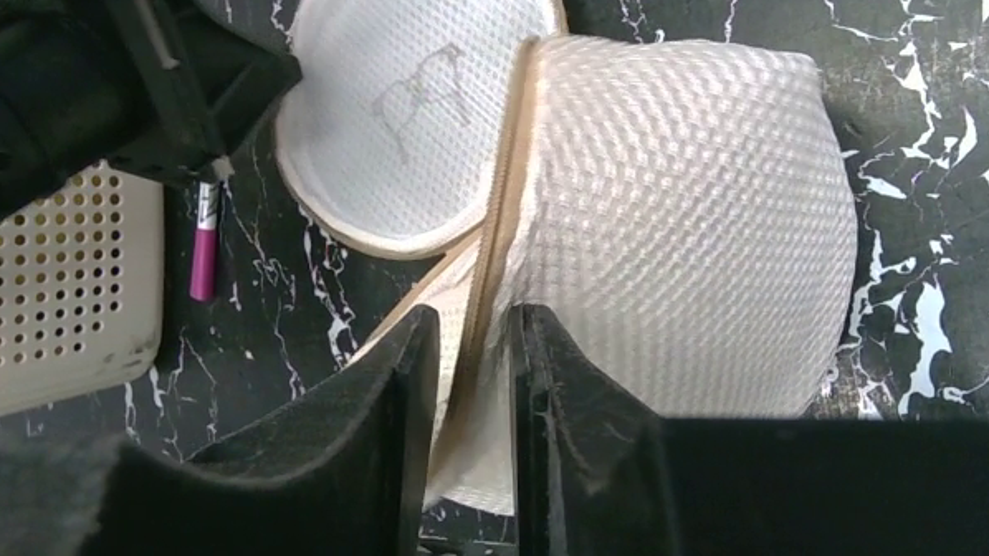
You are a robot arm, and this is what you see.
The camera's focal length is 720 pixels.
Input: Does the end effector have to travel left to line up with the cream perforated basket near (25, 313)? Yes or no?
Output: Yes.
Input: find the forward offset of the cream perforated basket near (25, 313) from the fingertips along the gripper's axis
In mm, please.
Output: Approximately 127 mm.
